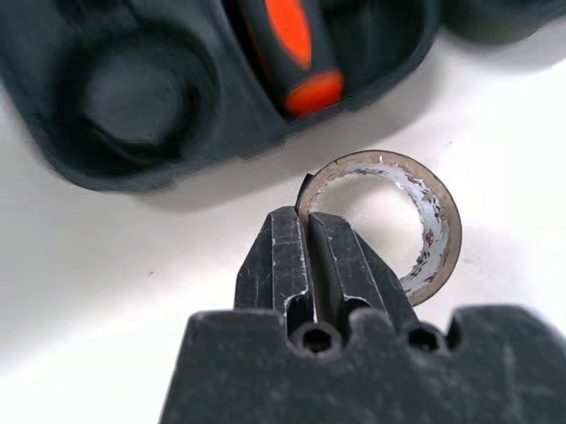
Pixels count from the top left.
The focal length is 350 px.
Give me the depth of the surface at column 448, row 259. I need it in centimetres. 9.5
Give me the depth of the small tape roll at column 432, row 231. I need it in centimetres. 10.7
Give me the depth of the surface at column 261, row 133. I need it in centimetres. 11.1
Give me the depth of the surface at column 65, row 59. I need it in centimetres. 11.5
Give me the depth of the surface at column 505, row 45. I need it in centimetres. 13.3
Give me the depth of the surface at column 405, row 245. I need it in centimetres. 12.1
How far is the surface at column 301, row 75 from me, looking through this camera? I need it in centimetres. 11.0
